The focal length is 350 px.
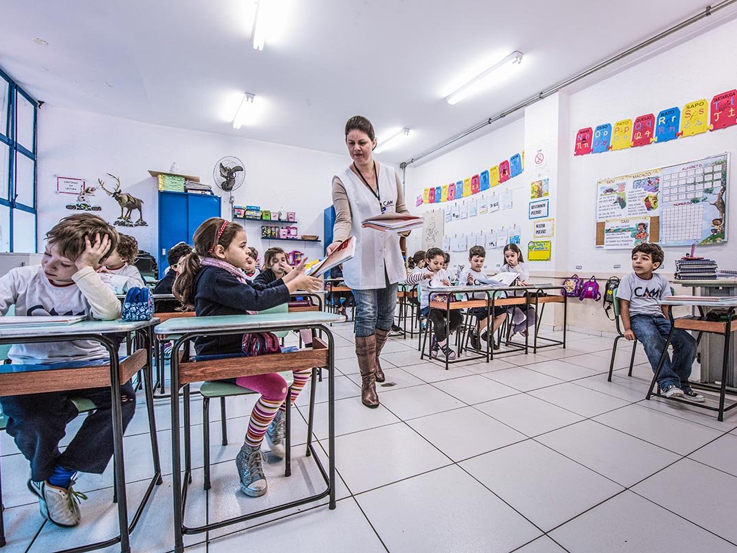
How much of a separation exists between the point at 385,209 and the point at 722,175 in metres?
3.29

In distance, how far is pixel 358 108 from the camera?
16.7ft

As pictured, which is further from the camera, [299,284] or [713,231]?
[713,231]

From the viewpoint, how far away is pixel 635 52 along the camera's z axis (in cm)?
357

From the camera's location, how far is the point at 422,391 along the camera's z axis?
2.21m

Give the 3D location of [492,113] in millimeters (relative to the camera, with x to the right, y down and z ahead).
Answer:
(1849, -2437, 5147)

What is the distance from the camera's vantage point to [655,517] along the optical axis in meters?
1.08

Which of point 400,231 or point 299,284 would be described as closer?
point 299,284

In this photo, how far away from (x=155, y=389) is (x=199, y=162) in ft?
16.1

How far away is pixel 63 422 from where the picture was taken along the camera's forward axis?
1.03m

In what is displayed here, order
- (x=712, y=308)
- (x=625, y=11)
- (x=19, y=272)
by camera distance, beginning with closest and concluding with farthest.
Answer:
(x=19, y=272) → (x=712, y=308) → (x=625, y=11)

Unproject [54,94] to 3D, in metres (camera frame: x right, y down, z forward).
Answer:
(-4.30, -2.49, 4.82)

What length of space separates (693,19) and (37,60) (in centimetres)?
676

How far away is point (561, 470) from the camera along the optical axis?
1329 mm

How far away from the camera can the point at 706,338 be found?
2221mm

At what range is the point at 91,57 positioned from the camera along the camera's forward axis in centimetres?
392

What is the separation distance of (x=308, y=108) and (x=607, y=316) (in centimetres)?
476

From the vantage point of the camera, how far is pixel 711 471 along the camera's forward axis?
1320 millimetres

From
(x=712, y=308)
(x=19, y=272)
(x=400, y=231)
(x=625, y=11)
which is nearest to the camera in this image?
(x=19, y=272)

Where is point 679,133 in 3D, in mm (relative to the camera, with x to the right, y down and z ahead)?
(3049, -1398, 3352)

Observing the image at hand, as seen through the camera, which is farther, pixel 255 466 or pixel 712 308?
pixel 712 308

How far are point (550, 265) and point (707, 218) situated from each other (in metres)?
1.53

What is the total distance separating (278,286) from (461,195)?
5.59 metres
